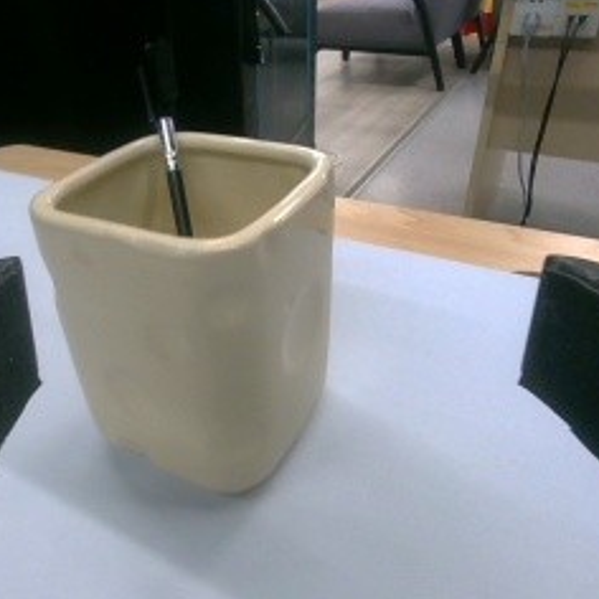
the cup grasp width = 0.096 m
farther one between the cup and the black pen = the black pen
